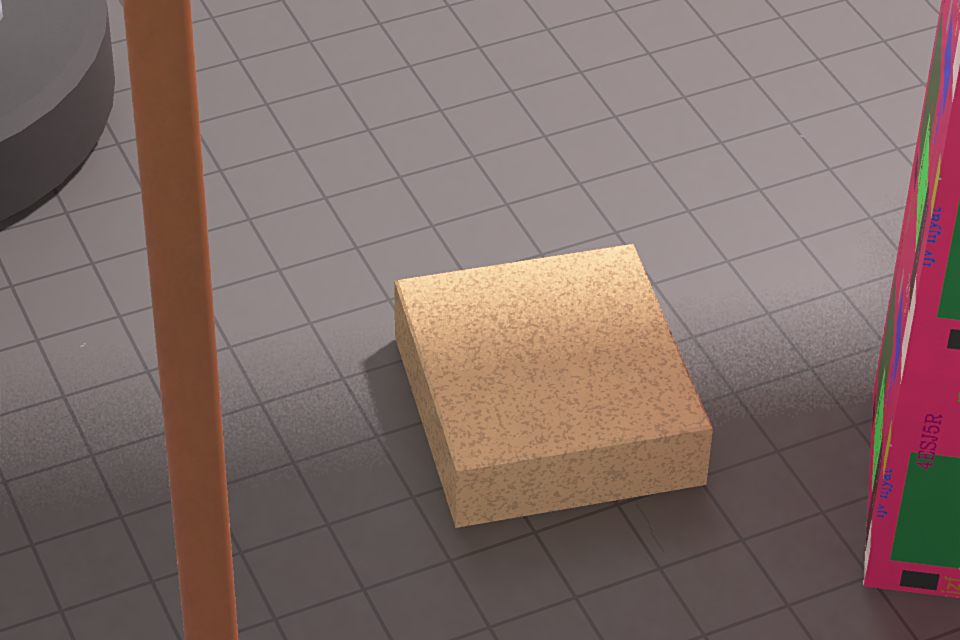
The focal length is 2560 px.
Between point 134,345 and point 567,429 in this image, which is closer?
point 567,429

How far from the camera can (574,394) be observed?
2.129 feet

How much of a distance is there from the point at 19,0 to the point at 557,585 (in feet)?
0.81

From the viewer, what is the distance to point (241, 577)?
63.2cm

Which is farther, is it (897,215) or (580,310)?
(897,215)

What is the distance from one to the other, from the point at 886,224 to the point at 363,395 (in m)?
0.16

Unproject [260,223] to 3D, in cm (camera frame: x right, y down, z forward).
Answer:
(-6.2, -2.7, 72.8)

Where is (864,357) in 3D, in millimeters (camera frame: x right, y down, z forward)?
(104, 10, 692)

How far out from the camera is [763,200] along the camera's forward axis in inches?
29.08

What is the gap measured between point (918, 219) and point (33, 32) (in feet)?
0.91

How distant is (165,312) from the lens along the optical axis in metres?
0.40

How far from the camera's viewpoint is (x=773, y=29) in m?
0.80

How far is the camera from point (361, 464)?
66.1 cm

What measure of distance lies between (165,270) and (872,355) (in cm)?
33.6

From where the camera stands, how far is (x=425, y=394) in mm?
658

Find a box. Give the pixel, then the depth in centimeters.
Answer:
[549,385], 65.1 centimeters

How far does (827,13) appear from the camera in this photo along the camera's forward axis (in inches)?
31.66

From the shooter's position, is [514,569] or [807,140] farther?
[807,140]
